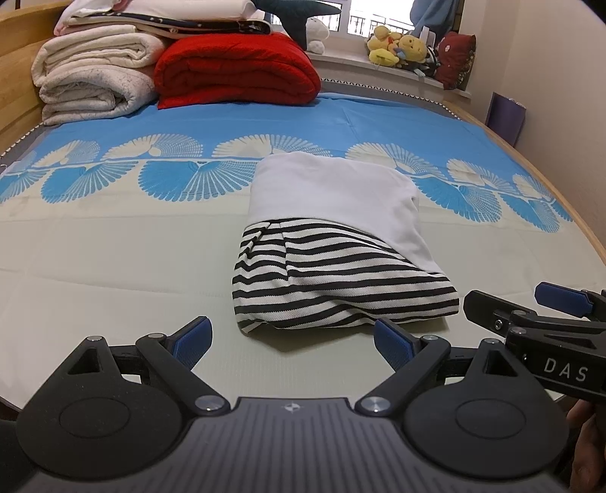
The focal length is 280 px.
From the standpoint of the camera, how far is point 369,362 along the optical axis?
275 millimetres

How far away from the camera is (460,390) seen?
0.058 metres

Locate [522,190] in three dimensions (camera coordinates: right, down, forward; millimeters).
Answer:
(722, -202, 689)

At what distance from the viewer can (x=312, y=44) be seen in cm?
116.0

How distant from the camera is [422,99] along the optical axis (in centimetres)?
128.4

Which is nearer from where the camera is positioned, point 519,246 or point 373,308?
point 373,308

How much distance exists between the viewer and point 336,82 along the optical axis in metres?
1.221

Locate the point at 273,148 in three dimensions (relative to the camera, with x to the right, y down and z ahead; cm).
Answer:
(-5.9, -23.6, 61.4)

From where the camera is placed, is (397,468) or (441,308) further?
(441,308)

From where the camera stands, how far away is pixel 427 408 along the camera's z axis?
54 mm

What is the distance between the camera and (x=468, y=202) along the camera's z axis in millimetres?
557

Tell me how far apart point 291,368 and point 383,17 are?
2444 mm

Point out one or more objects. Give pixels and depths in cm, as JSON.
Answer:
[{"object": "bed sheet", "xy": [113, 265], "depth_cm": 32.8}, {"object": "folded garment", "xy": [341, 250], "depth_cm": 30.1}]

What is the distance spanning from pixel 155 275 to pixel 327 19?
2.307 m

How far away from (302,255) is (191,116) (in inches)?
26.46

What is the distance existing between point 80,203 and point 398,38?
1.680 meters

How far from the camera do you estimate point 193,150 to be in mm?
574
